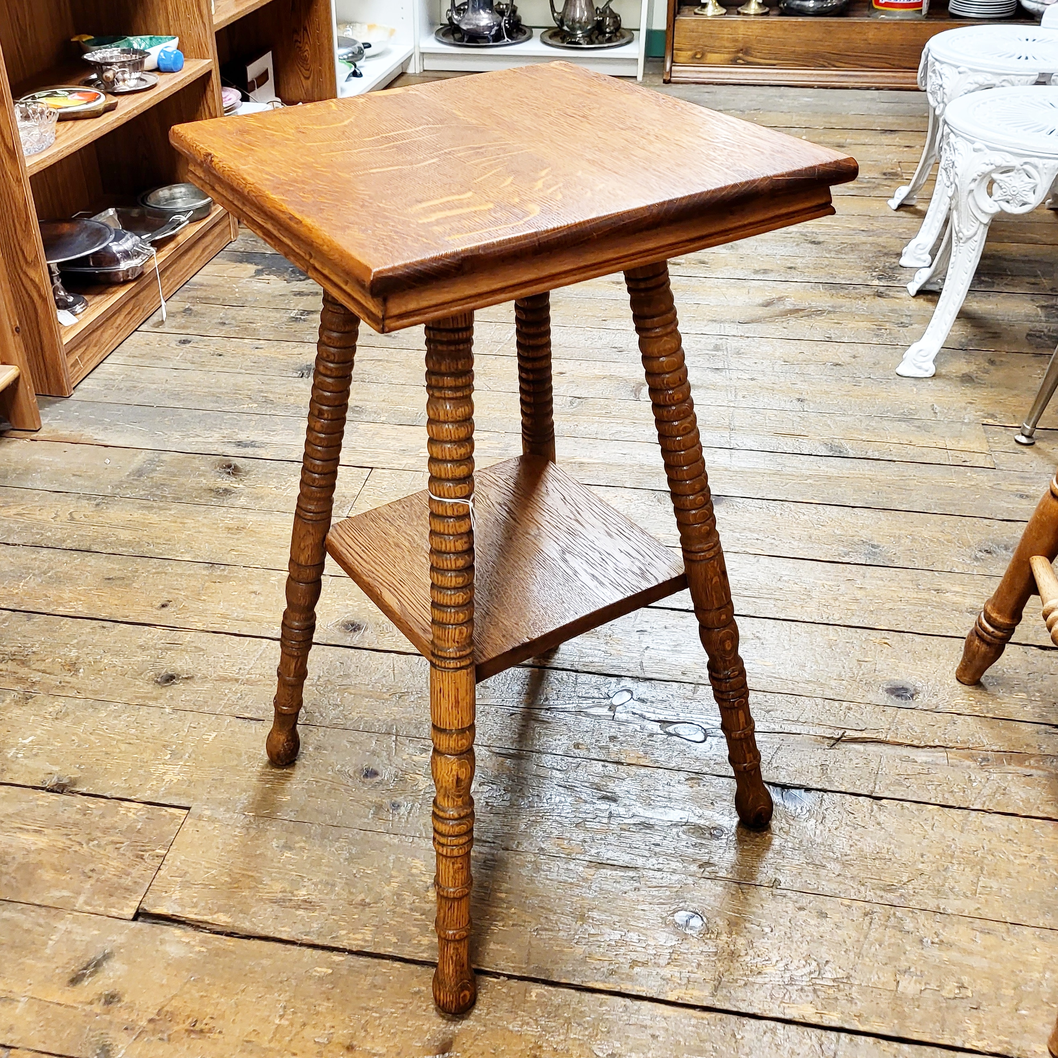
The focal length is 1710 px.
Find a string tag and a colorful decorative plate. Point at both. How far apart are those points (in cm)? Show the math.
String tag: pixel (159, 281), depth ≈ 418.6 cm
Colorful decorative plate: pixel (68, 100), depth ≈ 390.9 cm
Offset across the image ≈ 40.4 cm
Depth offset = 418.6 - 390.9 = 27.7 cm
Distance = √(offset across the image² + depth offset²) = √(40.4² + 27.7²) = 49.0 cm
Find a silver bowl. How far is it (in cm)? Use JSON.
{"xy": [178, 200], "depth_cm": 439.6}
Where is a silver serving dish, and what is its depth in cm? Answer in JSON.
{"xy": [145, 221], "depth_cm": 430.8}
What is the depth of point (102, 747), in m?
2.988
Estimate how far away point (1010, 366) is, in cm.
395.0
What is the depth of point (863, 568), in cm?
334.6
